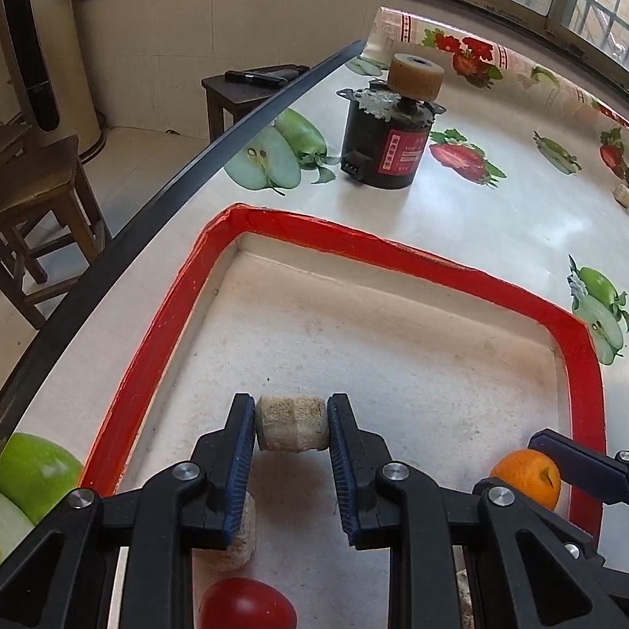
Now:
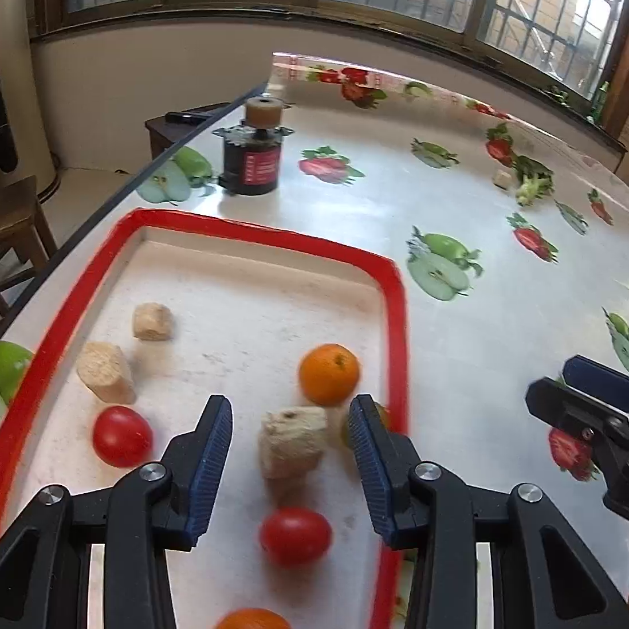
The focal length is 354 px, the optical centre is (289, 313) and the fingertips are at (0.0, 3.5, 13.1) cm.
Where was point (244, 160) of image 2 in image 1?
[387, 139]
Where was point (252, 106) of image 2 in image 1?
[404, 66]
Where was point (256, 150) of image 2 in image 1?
[402, 128]
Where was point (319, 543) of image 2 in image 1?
out of view
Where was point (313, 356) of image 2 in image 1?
[509, 470]
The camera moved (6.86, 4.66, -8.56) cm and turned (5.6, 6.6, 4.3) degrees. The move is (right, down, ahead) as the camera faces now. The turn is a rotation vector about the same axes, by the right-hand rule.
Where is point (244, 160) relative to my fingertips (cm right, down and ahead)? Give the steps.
Same point in image 1: (387, 139)
Lens distortion: too large to triangulate
Depth ≈ 29.7 cm
Right of the camera ≈ -4.0 cm
Down from the camera ≈ -13.9 cm
From the fingertips = (right, down, depth) − fingertips = (-4.0, -13.9, 29.7) − (0.0, 3.5, 13.1) = (-4.0, -17.4, 16.6) cm
Would closing now pinch that exact spot? no
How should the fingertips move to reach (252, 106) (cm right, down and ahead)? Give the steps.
Same point in image 1: (404, 66)
Lens distortion: too large to triangulate
Depth ≈ 26.6 cm
Right of the camera ≈ -3.1 cm
Down from the camera ≈ -17.8 cm
From the fingertips = (right, down, depth) − fingertips = (-3.1, -17.8, 26.6) − (0.0, 3.5, 13.1) = (-3.1, -21.3, 13.5) cm
Would closing now pinch that exact spot? no
